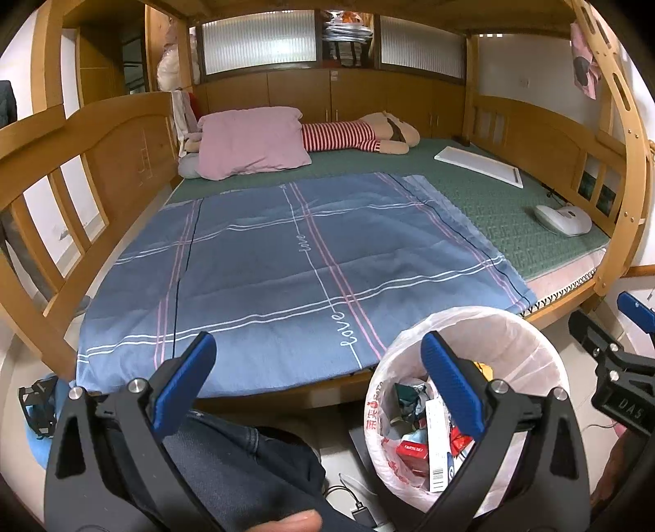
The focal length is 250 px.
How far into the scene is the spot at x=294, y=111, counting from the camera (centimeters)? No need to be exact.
approximately 111cm
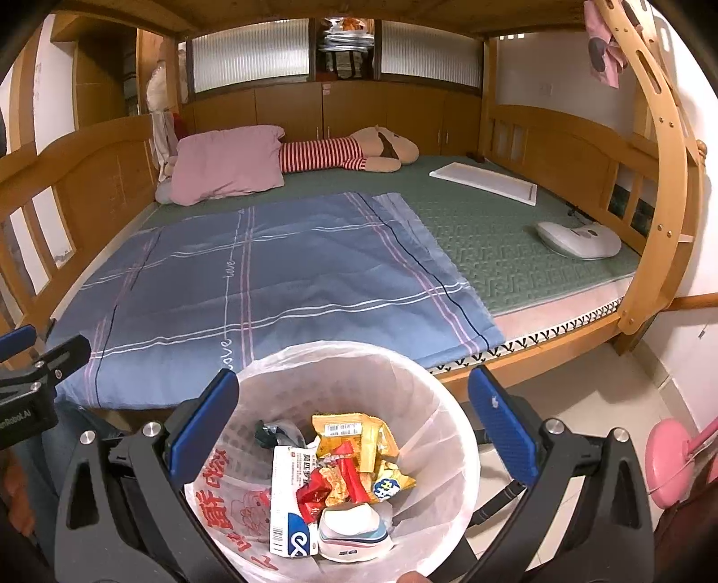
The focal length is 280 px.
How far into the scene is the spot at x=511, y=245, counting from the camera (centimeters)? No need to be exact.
approximately 65cm
